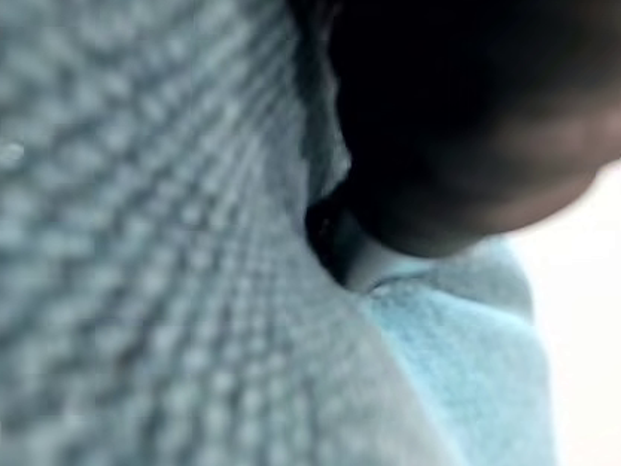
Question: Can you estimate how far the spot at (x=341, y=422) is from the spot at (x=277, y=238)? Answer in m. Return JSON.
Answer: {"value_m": 0.03}

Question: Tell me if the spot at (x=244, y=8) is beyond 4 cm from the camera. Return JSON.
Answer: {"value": true}

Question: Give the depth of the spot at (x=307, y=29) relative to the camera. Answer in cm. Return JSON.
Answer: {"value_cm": 8}

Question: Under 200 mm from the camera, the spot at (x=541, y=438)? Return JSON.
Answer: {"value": true}

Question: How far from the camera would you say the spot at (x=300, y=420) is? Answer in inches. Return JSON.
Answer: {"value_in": 2}

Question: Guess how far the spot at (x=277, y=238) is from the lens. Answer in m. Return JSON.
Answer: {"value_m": 0.07}

